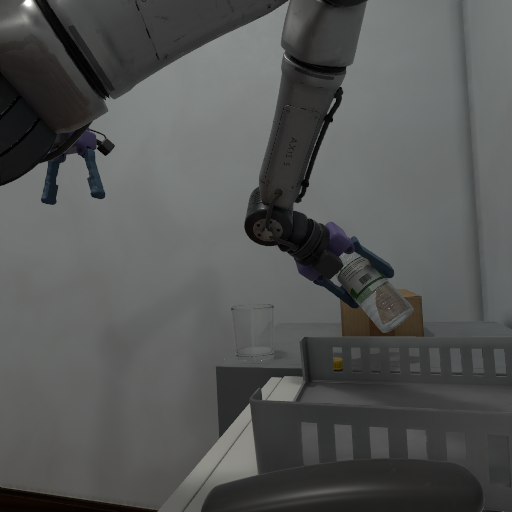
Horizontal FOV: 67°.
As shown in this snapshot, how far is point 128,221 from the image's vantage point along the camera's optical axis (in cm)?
146.5

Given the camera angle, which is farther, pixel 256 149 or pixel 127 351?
pixel 127 351

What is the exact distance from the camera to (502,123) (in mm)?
877

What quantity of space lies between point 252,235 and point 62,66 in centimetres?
32.7

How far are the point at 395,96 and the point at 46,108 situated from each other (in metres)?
1.153

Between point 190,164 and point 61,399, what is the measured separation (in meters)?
1.070

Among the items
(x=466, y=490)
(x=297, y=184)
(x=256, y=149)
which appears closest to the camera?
(x=466, y=490)

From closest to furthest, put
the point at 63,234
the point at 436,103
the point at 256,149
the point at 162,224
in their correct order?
the point at 436,103 < the point at 256,149 < the point at 162,224 < the point at 63,234

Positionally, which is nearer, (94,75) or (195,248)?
(94,75)

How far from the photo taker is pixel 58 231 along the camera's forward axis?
155.8 cm

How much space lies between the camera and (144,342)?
143.9cm

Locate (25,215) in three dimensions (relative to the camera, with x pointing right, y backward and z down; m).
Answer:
(-0.964, -1.607, -0.169)

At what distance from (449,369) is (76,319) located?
4.671 feet

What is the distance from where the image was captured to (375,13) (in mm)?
1216

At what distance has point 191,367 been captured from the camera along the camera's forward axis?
54.45 inches

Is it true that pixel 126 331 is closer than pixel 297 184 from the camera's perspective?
No

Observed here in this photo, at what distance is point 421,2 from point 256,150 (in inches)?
26.35

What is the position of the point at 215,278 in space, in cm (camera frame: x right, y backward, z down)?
(-14.3, -136.1, 8.0)

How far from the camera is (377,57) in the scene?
3.979 feet

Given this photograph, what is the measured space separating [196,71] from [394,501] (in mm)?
1470

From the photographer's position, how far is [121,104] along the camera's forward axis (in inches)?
58.27

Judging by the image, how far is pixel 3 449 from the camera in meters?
1.626

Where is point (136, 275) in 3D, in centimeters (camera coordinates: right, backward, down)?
(-45.2, -145.2, 7.4)
